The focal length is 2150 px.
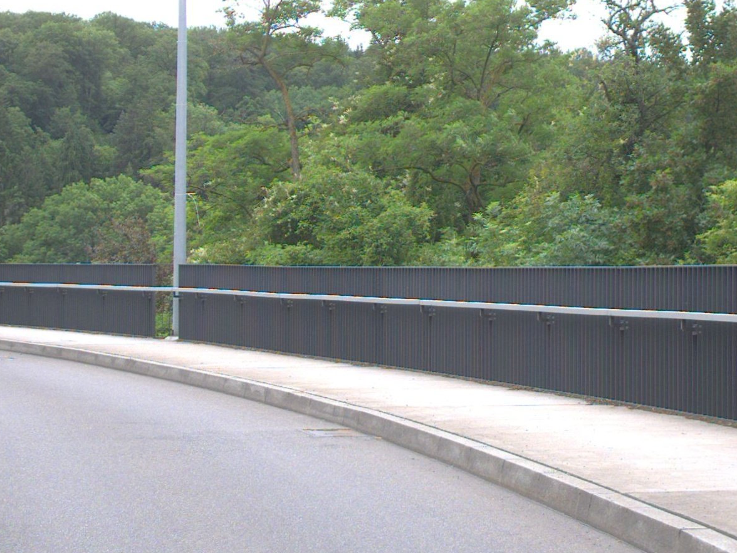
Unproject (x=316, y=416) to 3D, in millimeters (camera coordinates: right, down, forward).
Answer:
(-514, 1387, 21483)

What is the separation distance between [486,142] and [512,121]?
1193mm

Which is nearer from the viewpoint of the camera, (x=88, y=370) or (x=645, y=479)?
(x=645, y=479)

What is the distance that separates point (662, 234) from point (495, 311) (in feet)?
9.54

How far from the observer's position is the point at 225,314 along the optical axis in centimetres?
3544

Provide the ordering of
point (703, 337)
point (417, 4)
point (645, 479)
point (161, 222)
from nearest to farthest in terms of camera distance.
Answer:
point (645, 479), point (703, 337), point (417, 4), point (161, 222)

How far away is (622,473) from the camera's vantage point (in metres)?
13.8

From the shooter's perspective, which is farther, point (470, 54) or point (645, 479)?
point (470, 54)

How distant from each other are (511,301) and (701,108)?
6.56 metres

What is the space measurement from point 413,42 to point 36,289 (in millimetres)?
9832

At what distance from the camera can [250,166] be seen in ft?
157

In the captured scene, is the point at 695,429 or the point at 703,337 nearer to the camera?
the point at 695,429

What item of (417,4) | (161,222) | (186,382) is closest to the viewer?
(186,382)

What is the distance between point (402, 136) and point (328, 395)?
19036 mm

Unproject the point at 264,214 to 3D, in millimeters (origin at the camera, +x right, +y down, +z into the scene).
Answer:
(-2279, -1340, 46824)

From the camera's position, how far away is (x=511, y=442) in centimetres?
1612

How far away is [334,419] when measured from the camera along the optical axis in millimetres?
20895

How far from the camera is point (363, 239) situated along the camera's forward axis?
37.2 metres

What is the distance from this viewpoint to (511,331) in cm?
2424

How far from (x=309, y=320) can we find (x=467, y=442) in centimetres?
1577

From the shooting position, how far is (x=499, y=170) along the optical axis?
40.6m

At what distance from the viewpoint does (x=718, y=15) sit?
27269mm

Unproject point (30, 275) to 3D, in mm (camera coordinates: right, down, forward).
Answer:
(-7113, -14, 45190)
